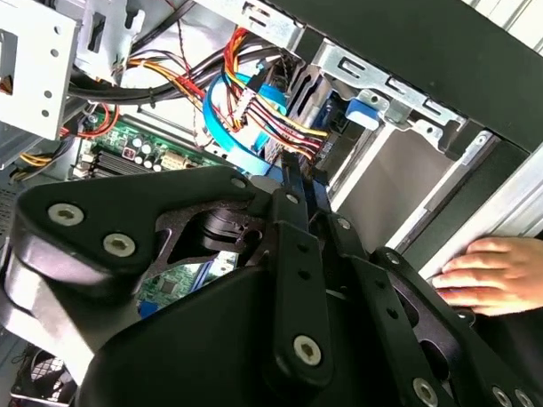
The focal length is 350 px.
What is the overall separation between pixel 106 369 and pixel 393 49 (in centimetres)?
15.1

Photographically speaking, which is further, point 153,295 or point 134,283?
point 153,295

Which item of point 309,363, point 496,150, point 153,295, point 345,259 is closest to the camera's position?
point 309,363

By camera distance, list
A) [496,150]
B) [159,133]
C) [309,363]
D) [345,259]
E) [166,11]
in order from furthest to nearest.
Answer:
[159,133] → [166,11] → [496,150] → [345,259] → [309,363]

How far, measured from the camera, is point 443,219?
0.195m

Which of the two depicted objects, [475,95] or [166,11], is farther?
[166,11]

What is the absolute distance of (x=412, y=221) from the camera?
0.665 feet

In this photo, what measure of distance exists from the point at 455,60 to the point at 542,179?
32.3 centimetres

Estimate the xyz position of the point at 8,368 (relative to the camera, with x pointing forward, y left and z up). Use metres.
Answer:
(0.337, 0.253, -0.159)

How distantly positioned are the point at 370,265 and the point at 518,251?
0.406 meters

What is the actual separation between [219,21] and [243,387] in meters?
0.292

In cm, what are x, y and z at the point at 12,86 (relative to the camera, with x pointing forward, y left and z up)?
(16.5, 12.2, 5.5)

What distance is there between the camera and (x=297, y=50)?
0.151 m

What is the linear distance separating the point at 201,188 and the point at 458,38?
0.412 feet

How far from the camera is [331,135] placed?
0.187 metres

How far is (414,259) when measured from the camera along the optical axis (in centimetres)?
21.0

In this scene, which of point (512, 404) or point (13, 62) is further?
point (13, 62)

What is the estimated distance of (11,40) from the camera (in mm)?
154

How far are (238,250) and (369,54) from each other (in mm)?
100

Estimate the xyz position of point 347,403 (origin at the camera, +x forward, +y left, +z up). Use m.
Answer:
(0.066, -0.014, -0.038)

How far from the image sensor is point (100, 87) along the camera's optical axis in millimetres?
241

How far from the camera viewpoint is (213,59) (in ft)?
0.817

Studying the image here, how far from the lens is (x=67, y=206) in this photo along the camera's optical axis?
72mm
